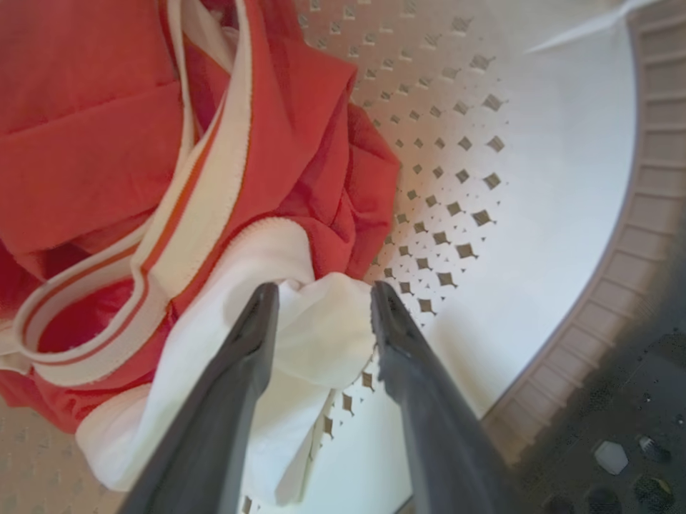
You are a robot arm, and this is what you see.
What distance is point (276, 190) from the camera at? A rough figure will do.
around 13 cm
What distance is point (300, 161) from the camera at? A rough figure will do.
around 13 cm
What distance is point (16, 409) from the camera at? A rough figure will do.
around 19 cm
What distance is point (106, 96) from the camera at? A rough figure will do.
around 11 cm
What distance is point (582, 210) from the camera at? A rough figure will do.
around 9 cm
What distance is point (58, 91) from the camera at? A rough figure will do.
around 11 cm
